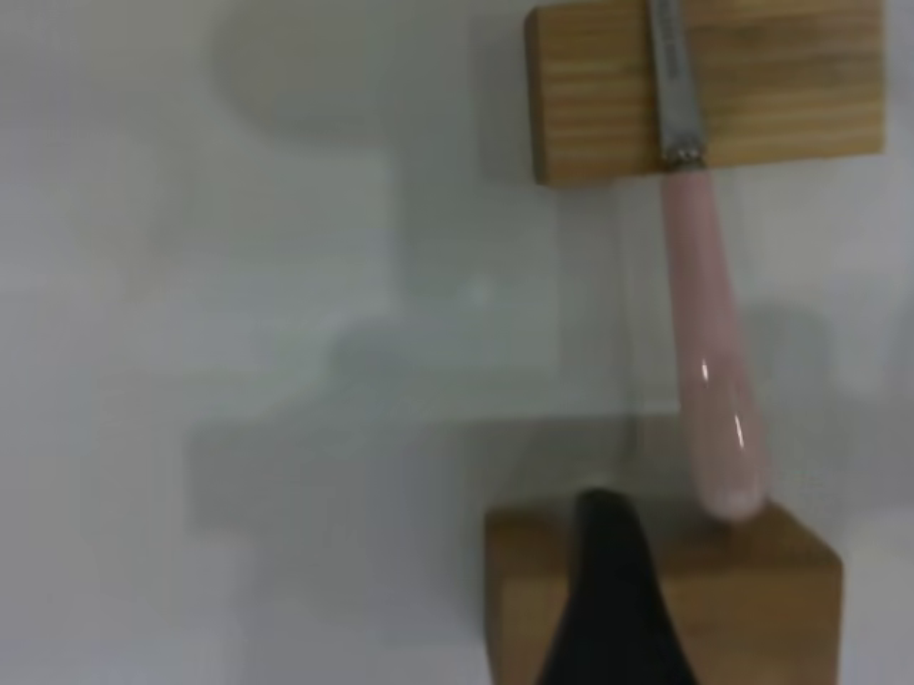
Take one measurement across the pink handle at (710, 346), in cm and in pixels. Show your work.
Physical size ≈ 1.2 cm
Edges: (677, 352), (740, 341)
Apparent size = √((740 - 677)² + (352 - 341)²) = 64 px
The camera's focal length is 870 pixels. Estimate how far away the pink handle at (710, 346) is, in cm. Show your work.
Distance from the camera = focal length · physical size / apparent size = 870 · 1.2 / 64 = 16.3 cm
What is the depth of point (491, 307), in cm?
18.3
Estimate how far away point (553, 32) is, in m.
0.154
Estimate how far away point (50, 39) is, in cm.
16.9
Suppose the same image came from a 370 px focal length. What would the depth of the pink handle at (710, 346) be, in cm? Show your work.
Distance from the camera = focal length · physical size / apparent size = 370 · 1.2 / 64 = 6.9 cm
